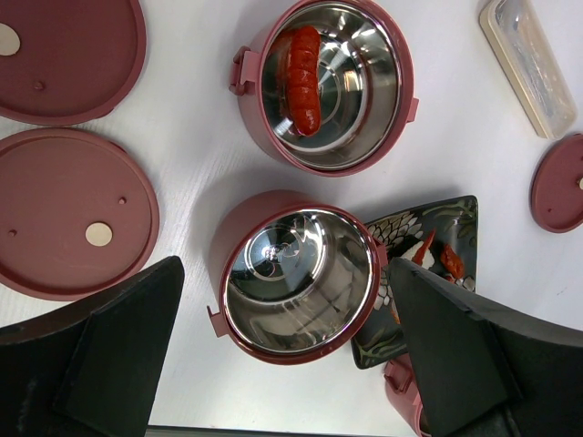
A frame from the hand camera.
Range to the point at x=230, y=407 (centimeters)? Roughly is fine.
41 centimeters
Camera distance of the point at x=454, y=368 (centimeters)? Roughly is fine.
9 centimeters
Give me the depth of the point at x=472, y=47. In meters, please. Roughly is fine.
0.40 meters
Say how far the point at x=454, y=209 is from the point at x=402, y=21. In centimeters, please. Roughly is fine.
22 centimeters
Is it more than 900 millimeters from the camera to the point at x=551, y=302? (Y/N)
N
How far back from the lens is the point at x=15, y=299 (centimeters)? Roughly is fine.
30 centimeters
